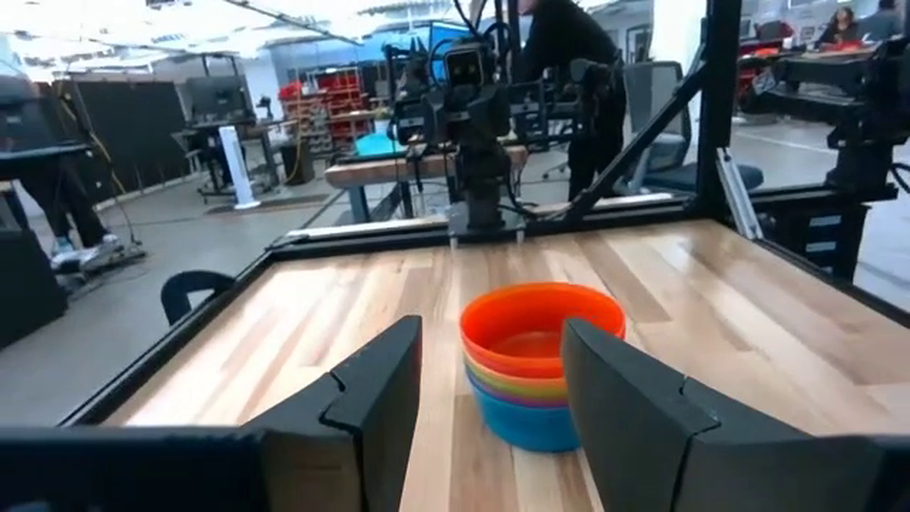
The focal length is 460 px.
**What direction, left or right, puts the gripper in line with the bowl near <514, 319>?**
right

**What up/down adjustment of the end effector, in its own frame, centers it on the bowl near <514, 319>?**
Down: 120 mm

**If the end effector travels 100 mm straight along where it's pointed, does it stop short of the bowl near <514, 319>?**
Yes

